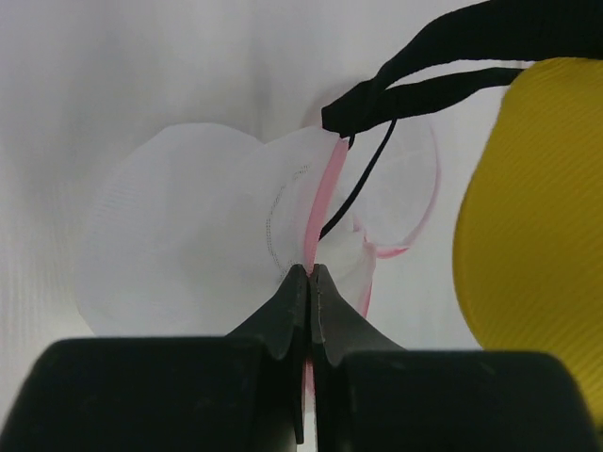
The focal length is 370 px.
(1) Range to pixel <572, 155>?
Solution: 4.0 in
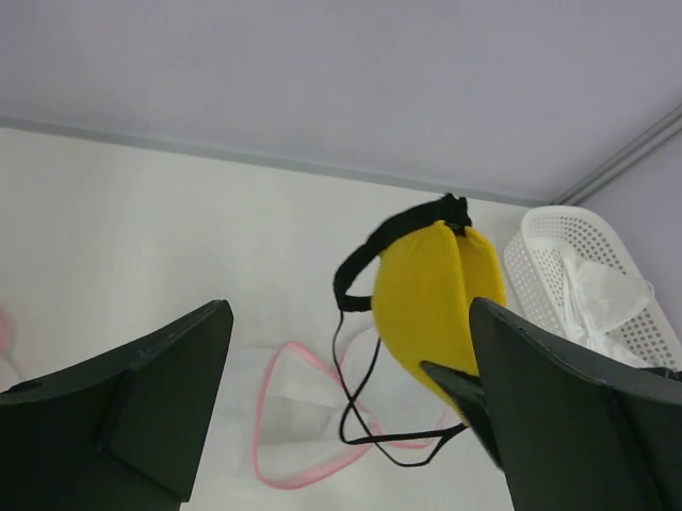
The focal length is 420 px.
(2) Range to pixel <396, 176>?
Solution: 30.2 in
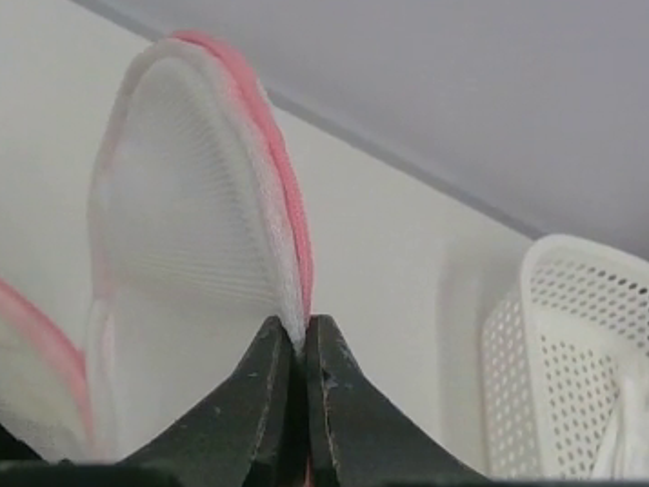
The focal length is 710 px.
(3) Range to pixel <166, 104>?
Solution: 7.2 in
